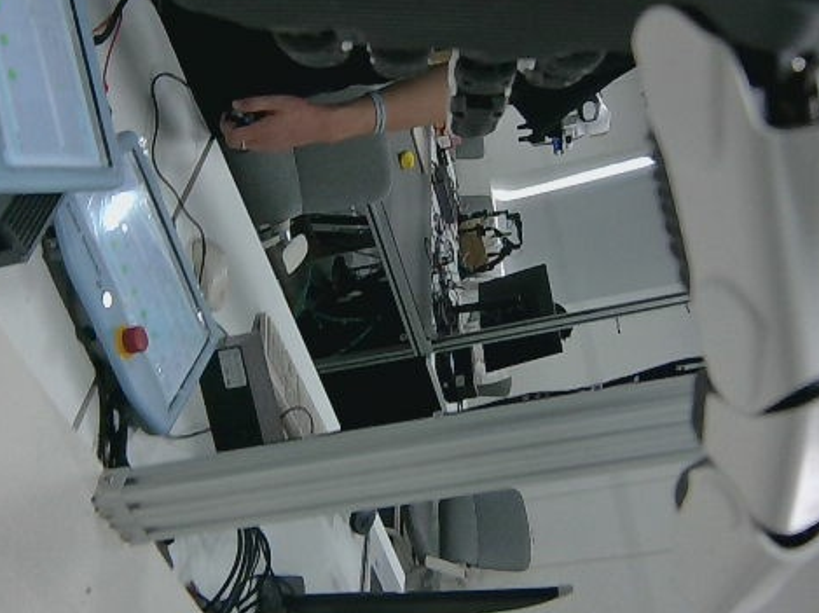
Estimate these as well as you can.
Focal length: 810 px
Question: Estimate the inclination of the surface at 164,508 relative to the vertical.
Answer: 7°.

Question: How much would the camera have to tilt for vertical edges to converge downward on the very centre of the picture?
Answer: 85°.

